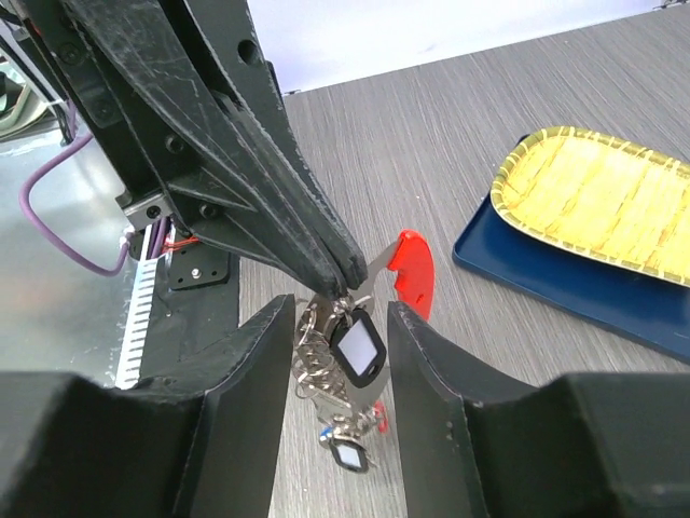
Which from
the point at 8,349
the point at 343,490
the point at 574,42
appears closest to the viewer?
the point at 343,490

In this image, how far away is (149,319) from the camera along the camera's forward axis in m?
0.45

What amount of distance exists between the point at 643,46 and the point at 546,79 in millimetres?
146

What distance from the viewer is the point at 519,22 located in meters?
0.67

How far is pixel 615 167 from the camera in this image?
1.466 feet

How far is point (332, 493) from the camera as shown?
332 mm

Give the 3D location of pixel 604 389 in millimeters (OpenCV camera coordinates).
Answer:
(21, 11, 34)

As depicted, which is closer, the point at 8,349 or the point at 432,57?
the point at 8,349

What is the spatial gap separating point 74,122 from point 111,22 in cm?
70.1

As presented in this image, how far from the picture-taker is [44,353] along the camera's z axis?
0.45 metres

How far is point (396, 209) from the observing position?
48.9 cm

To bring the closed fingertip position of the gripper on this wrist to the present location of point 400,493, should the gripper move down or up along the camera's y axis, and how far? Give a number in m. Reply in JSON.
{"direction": "down", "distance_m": 0.164}

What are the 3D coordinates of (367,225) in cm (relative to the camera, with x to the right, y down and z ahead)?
(2.3, -3.8, 48.3)

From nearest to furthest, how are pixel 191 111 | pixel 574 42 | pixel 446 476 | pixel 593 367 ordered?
pixel 446 476 → pixel 191 111 → pixel 593 367 → pixel 574 42

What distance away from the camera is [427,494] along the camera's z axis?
7.8cm

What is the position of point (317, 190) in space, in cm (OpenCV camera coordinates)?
(-0.9, -2.1, 13.4)

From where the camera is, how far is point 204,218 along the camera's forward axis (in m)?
0.17

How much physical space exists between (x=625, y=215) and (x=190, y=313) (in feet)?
1.51

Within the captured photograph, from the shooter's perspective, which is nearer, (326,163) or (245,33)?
(245,33)

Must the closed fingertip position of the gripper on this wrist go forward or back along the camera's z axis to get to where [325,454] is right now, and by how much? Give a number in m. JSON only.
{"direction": "forward", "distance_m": 0.200}

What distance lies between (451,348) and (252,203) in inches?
3.06

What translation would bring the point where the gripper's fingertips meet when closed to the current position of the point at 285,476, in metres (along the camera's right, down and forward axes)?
(-0.048, 0.161, 0.196)

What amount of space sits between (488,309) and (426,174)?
7.57 inches

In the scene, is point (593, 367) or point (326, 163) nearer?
point (593, 367)

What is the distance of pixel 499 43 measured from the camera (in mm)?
650

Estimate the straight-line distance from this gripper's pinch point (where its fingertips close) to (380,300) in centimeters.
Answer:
27.8

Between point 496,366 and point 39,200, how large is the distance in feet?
2.15
